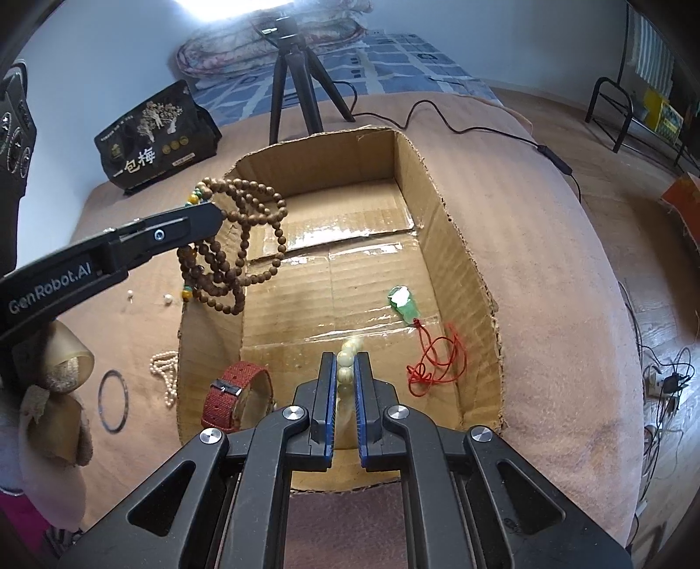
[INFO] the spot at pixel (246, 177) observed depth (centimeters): 24
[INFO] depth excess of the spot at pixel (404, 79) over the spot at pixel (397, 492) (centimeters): 32
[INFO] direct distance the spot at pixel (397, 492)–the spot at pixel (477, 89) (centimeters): 68
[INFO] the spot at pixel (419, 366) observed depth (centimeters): 17
